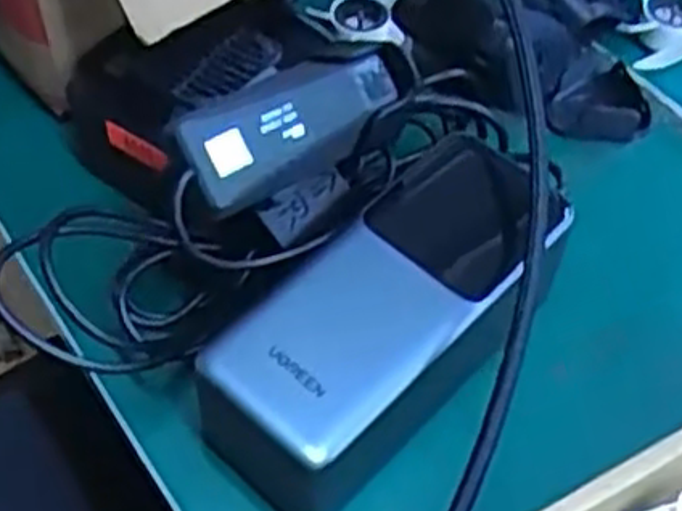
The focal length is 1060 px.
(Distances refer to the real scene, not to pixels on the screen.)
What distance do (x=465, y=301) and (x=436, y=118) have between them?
0.081 meters

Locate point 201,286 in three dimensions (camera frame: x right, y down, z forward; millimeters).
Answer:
(-48, 11, 365)

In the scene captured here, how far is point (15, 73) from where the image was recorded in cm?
42.4

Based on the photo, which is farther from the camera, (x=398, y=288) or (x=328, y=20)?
(x=328, y=20)

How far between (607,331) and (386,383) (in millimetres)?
127

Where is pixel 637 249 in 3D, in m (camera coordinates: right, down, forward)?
(0.113, -0.002, 0.410)

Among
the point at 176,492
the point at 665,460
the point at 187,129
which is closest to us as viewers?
the point at 665,460

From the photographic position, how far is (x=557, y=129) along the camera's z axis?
0.415 meters

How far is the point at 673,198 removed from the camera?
0.412 m

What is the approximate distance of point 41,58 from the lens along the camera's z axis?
0.391 m

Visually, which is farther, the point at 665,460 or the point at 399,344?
the point at 399,344

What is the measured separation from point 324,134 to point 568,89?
0.486 ft

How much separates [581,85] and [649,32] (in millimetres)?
38

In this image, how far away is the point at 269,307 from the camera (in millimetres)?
318

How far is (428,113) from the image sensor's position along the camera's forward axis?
0.371 m

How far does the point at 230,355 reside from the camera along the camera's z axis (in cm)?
31.2

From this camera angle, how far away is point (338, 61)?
327mm

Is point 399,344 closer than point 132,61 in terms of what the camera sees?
Yes

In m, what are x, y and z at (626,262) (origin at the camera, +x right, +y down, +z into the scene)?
(0.108, 0.003, 0.408)

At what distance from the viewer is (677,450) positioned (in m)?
0.275

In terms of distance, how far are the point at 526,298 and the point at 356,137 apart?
2.86 inches

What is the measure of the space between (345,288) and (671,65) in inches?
7.75

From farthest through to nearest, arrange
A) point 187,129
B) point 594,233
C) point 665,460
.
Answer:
point 594,233, point 187,129, point 665,460
